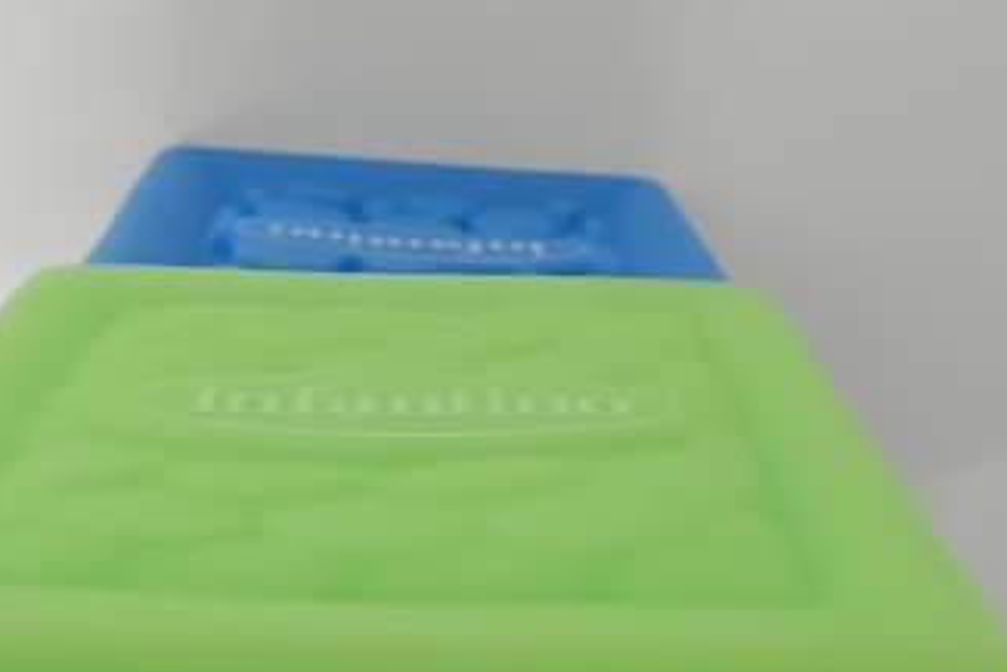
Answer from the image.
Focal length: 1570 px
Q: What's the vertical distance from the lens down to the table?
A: 16.2 centimeters
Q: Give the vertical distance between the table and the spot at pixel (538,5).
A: 0.0 centimeters
